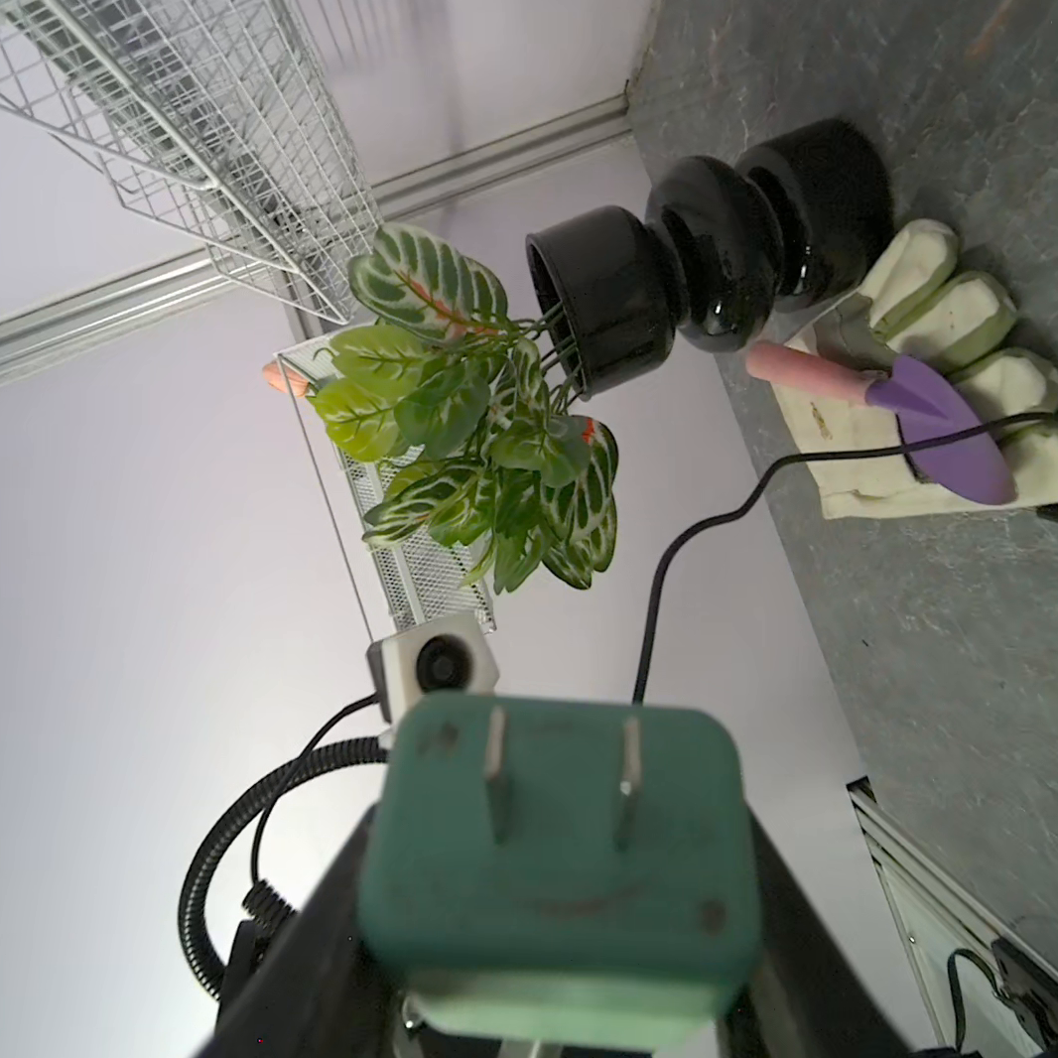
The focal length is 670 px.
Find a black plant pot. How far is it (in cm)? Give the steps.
Position in the image: (762, 234)
Opposite edges: (672, 165), (757, 333)
Size in the image = √((757 - 672)² + (333 - 165)²) = 188 px
Actual size ≈ 9.6 cm
Distance from the camera = focal length × actual size / size in the image = 670 × 9.6 / 188 = 34.2 cm
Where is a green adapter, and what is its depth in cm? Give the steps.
Position in the image: (557, 899)
Opposite edges: (365, 858), (757, 887)
Size in the image = √((757 - 365)² + (887 - 858)²) = 393 px
Actual size ≈ 3.9 cm
Distance from the camera = focal length × actual size / size in the image = 670 × 3.9 / 393 = 6.6 cm
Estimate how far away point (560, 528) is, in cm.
32.2
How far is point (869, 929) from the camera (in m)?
0.722
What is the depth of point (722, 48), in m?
0.459
